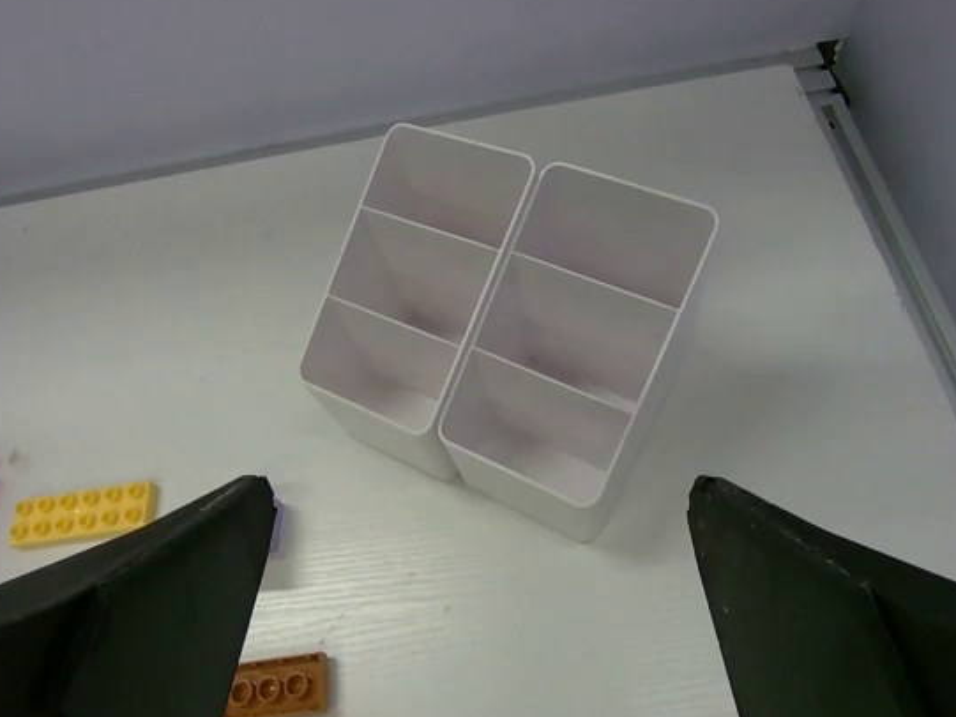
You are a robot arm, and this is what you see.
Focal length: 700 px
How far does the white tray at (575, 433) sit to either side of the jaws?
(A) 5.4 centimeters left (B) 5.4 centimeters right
(B) 5.4 centimeters right
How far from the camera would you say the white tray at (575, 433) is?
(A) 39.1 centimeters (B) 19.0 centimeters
(A) 39.1 centimeters
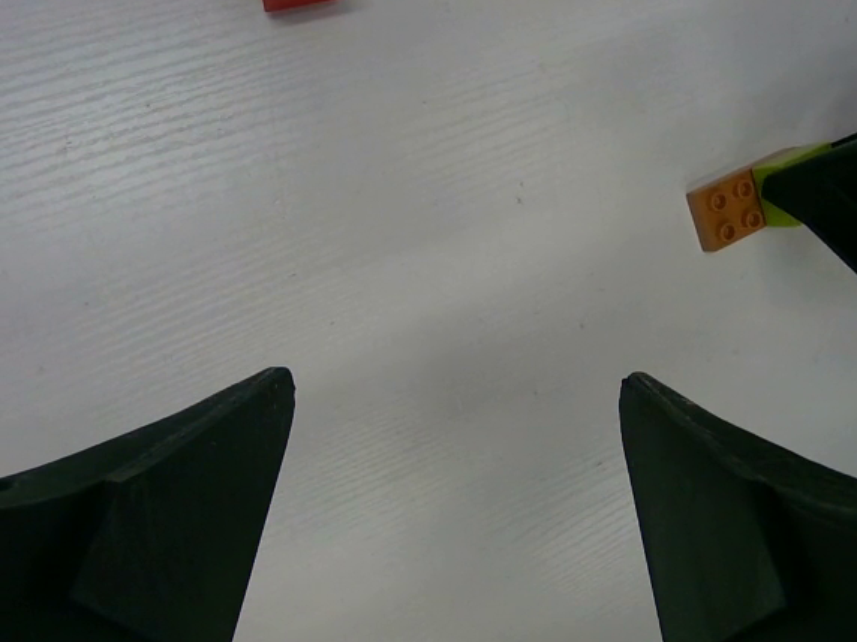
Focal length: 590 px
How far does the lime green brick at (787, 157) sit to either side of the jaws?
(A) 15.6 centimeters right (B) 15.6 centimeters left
(A) 15.6 centimeters right
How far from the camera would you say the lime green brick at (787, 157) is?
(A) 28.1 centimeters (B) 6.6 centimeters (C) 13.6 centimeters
(A) 28.1 centimeters
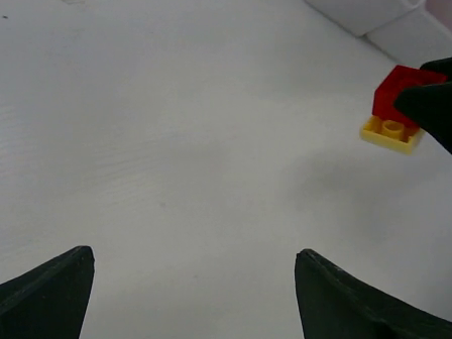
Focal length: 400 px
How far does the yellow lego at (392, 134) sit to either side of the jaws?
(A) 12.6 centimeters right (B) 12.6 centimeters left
(A) 12.6 centimeters right
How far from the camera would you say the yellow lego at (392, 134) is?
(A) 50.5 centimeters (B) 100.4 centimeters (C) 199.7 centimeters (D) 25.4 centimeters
(D) 25.4 centimeters
